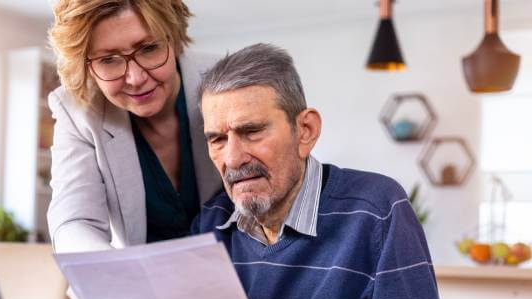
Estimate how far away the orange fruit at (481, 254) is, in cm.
399.2
